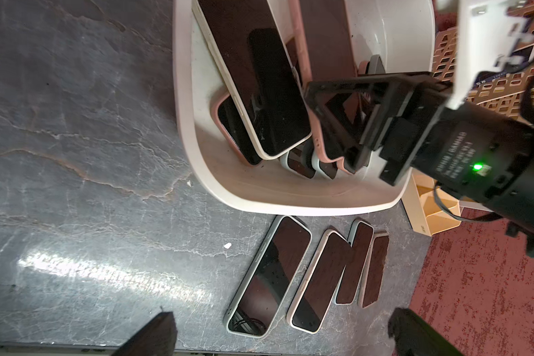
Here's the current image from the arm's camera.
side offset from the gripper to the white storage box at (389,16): Right by 16.0 centimeters.
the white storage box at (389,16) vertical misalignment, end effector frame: Up by 15.4 centimeters.
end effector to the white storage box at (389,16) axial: 35.8 centimeters.
